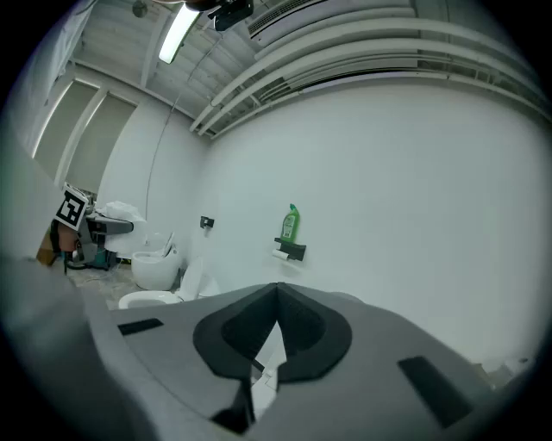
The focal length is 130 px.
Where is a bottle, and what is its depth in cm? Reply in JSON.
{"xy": [290, 226], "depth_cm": 77.6}
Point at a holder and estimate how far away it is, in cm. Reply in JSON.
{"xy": [296, 253], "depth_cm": 75.6}
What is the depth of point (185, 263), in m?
1.810
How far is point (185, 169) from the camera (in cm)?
201.2
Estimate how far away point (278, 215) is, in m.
0.901
